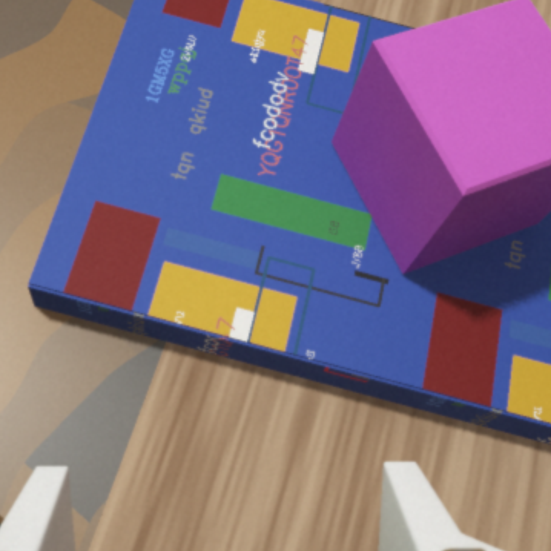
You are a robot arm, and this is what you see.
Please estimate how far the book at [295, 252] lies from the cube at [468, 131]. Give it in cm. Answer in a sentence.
The estimated distance from the cube at [468, 131] to the book at [295, 252] is 7.4 centimeters.
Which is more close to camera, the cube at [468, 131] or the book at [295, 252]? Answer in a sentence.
The cube at [468, 131] and the book at [295, 252] differ in depth, and the closer of them is the cube.
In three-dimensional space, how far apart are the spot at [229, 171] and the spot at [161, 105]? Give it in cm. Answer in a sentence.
The spot at [161, 105] lies at a distance from the spot at [229, 171] of about 3.7 centimeters.
